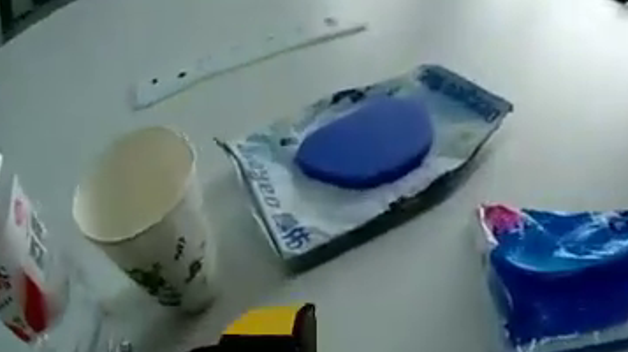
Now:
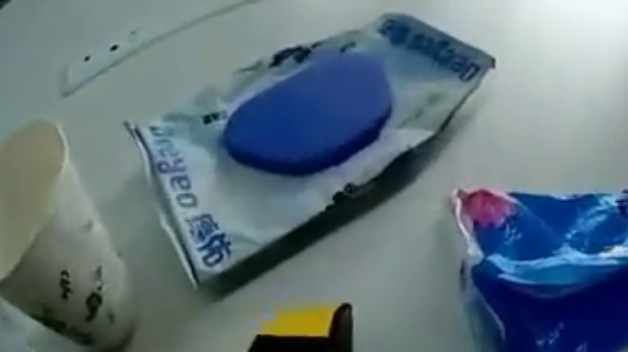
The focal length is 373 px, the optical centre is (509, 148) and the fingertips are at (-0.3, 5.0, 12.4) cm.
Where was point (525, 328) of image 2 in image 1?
[530, 304]
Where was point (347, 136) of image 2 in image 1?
[397, 161]
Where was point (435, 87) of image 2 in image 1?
[465, 126]
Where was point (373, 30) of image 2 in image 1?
[413, 78]
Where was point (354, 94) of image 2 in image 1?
[401, 129]
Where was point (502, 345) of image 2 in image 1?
[511, 314]
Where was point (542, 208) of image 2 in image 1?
[547, 221]
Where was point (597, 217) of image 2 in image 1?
[590, 229]
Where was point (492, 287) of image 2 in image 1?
[506, 268]
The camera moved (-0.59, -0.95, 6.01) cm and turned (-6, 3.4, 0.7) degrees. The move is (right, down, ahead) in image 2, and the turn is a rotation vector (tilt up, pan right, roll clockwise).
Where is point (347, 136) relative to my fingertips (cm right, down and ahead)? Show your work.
In image 1: (397, 161)
Lens distortion: too large to triangulate
Estimated depth ~ 18.1 cm
Right of the camera ~ -8.4 cm
Down from the camera ~ -0.7 cm
From the fingertips = (right, down, depth) - fingertips = (-8.4, -0.7, 18.1) - (-0.3, 5.0, 12.4) = (-8.1, -5.7, 5.7) cm
Would closing now pinch that exact spot? no
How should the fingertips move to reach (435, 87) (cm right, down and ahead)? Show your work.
In image 1: (465, 126)
Lens distortion: small
Corrected for the turn = (465, 126) rotated by (6, -3.4, -0.7) degrees = (441, 87)
Shift in x = 441 - 435 = 6 px, too small to triangulate
Estimated depth ~ 22.9 cm
Right of the camera ~ -4.6 cm
Down from the camera ~ -3.9 cm
From the fingertips = (right, down, depth) - fingertips = (-4.6, -3.9, 22.9) - (-0.3, 5.0, 12.4) = (-4.3, -8.9, 10.5) cm
Would closing now pinch that exact spot? no
